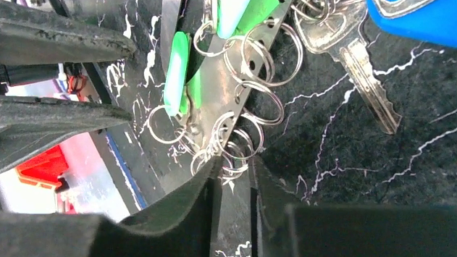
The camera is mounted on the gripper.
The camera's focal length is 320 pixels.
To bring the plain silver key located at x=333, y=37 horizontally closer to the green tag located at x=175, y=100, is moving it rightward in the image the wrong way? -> yes
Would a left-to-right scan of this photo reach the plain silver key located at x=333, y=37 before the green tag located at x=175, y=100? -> no
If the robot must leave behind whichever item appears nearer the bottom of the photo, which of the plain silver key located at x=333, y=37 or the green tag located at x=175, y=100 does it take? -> the plain silver key
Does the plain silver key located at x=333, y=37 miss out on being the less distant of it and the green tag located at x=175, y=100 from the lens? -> no
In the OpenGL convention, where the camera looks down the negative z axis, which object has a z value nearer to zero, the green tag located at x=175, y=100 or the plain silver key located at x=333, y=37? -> the plain silver key
